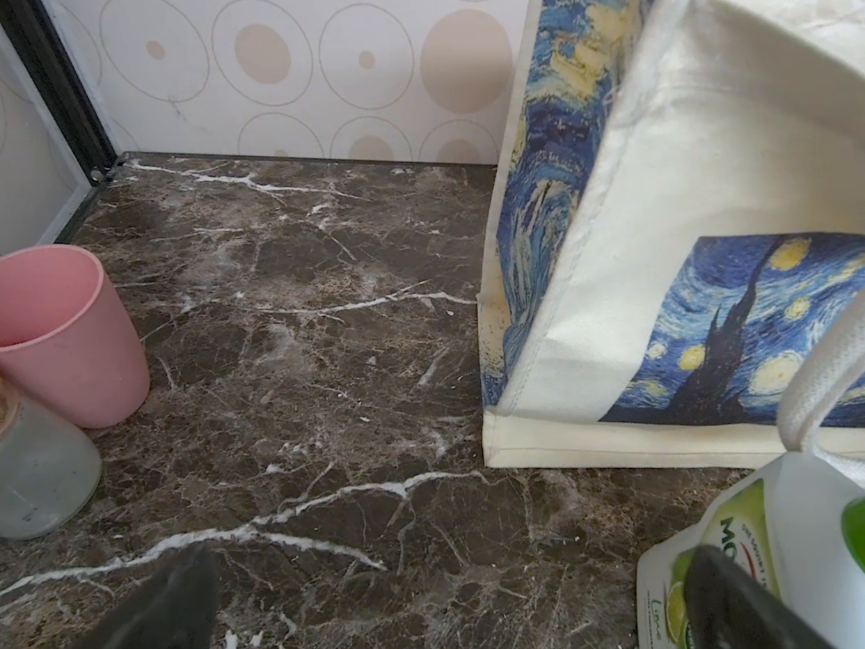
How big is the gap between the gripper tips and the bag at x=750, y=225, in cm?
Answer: ~17.2 cm
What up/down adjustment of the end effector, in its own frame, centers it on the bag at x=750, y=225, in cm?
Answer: up 3.0 cm
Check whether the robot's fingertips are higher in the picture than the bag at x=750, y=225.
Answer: no
